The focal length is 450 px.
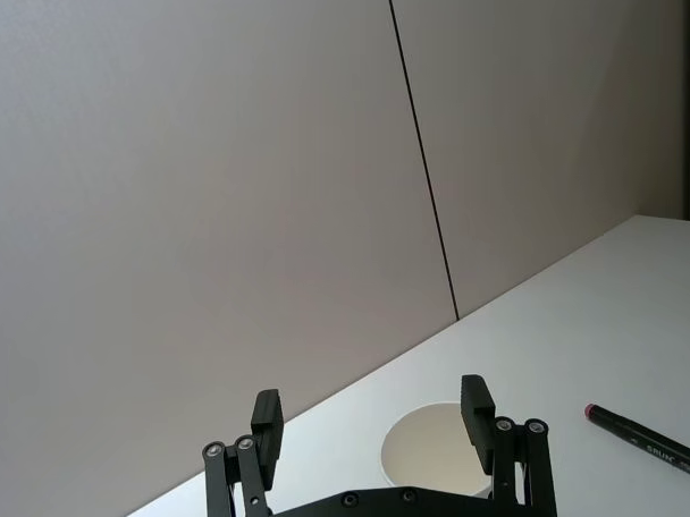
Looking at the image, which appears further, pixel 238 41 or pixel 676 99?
pixel 676 99

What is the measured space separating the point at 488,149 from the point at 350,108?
22.4 centimetres

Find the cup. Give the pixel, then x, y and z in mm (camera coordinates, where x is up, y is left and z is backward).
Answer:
[428, 451], at (-140, -61, -326)

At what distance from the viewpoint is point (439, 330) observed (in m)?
0.641

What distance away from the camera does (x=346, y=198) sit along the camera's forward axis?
0.529 metres

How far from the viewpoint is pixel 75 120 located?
0.388 m

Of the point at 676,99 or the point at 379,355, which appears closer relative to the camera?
the point at 379,355

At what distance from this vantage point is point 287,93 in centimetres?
47.0

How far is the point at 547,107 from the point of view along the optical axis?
65.3 cm

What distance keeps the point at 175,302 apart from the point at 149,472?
0.622ft

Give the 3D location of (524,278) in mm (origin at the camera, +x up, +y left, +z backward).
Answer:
(-31, -287, -708)

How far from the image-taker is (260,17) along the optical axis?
17.35 inches

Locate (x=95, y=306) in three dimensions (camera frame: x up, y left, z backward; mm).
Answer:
(-46, 237, -428)

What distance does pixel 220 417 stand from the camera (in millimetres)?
512

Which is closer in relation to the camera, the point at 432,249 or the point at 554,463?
the point at 554,463

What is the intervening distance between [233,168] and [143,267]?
0.132 meters

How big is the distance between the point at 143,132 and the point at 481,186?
0.435m

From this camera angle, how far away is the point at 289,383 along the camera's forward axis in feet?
1.787
